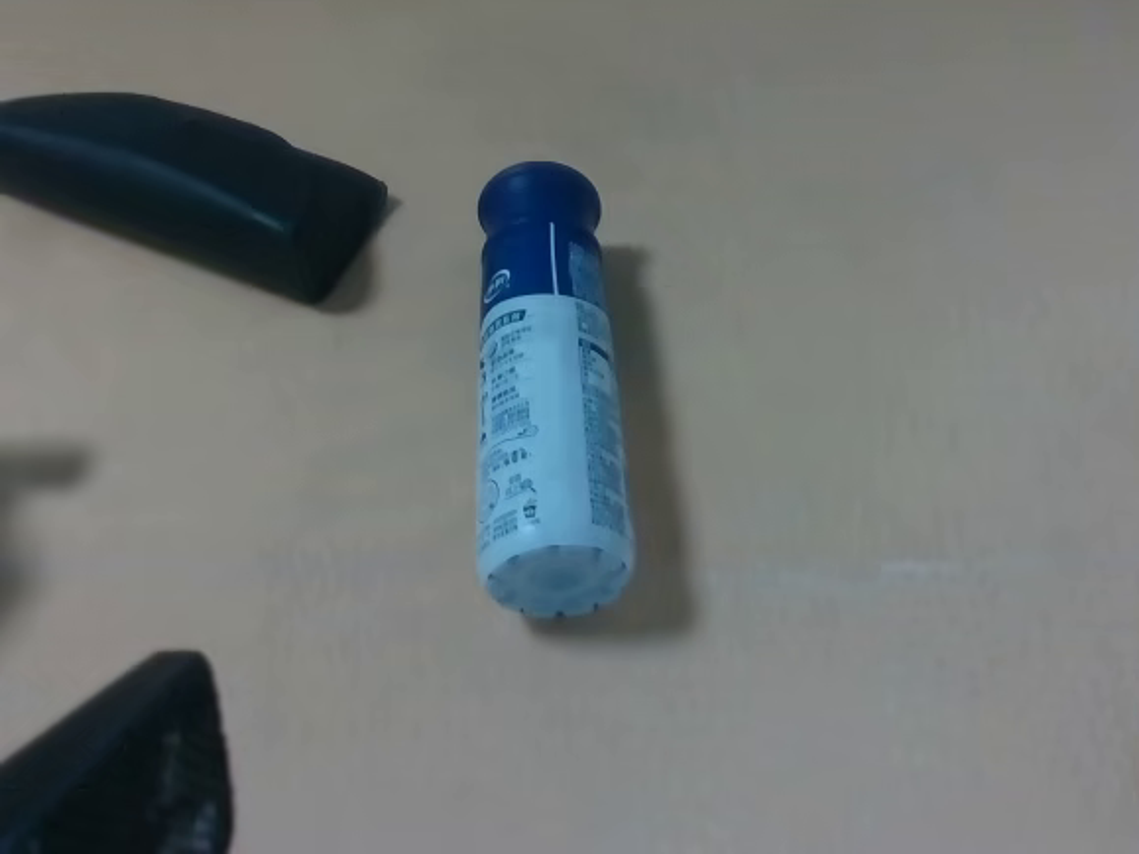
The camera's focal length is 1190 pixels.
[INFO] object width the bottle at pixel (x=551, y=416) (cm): 4.8
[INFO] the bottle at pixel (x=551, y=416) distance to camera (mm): 387
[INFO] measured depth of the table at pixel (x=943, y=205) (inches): 21.5
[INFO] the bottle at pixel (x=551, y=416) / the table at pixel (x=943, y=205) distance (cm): 24.9
